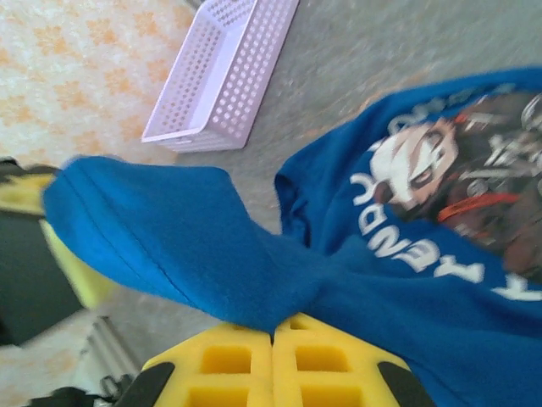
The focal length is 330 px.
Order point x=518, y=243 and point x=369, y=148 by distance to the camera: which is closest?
point x=518, y=243

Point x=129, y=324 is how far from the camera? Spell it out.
five hundred ninety-one millimetres

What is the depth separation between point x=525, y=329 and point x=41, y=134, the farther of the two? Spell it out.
four hundred one millimetres

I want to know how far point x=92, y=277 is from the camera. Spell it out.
one hundred fifteen millimetres

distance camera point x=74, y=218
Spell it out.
one hundred four millimetres

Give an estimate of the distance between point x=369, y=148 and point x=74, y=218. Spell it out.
two hundred seventy-three millimetres

